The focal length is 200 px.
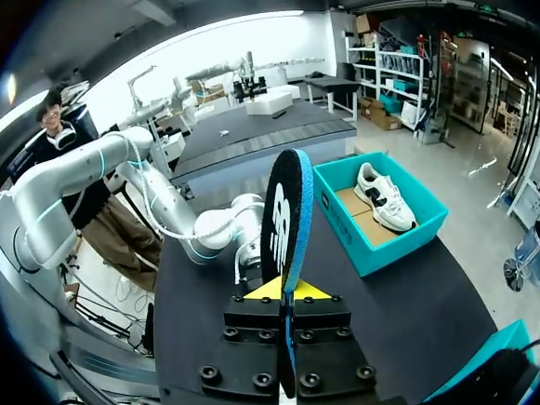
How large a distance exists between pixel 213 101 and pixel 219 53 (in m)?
1.151

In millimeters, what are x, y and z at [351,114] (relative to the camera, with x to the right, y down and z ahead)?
(1635, -1829, 3460)

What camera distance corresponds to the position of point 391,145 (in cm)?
239.6

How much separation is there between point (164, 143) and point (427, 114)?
13.036 ft

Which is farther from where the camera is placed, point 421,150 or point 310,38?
point 310,38

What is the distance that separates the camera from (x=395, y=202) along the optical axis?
1.708 feet

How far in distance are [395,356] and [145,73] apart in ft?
7.761

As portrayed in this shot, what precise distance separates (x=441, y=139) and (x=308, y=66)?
10.679ft

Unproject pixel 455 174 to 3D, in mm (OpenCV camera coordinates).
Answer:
(2425, -391, 1677)

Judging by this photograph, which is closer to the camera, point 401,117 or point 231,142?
point 231,142

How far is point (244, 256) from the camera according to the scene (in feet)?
1.509

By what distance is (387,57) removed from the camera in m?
2.304

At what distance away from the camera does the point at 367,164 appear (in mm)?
627

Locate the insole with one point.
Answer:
(283, 215)

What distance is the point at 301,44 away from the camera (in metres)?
3.353

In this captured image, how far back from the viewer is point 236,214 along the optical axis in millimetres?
510

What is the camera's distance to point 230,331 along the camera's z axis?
2.68 inches

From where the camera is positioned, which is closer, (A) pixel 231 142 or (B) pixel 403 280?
(B) pixel 403 280
